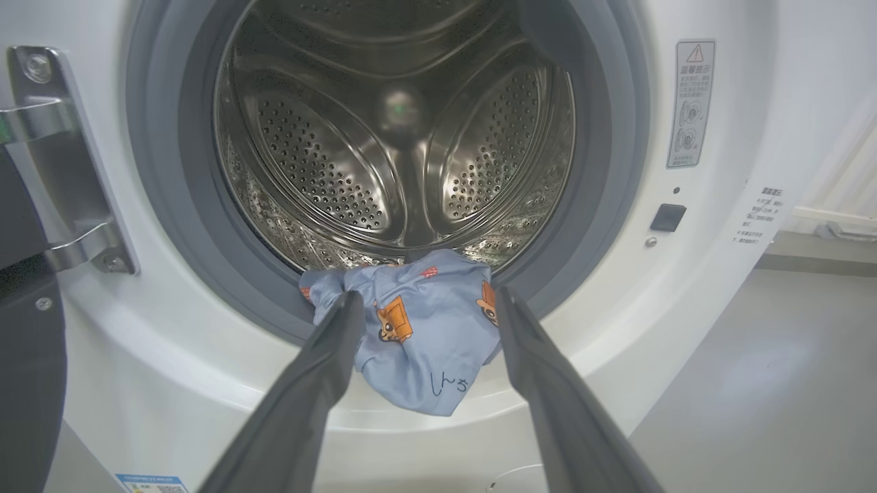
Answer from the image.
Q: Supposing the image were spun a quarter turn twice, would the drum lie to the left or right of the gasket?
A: right
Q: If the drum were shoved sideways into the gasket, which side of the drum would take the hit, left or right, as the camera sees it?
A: right
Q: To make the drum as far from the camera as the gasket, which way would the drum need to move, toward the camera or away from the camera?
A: toward the camera
